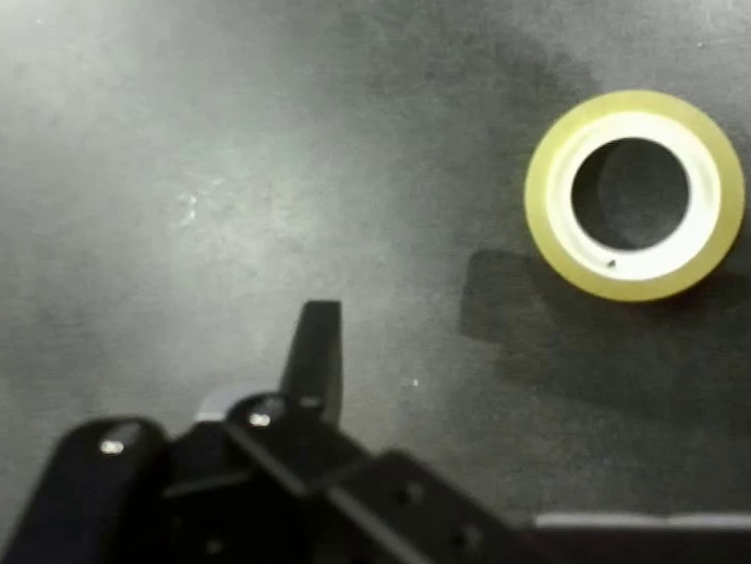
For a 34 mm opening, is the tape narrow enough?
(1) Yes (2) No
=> 2
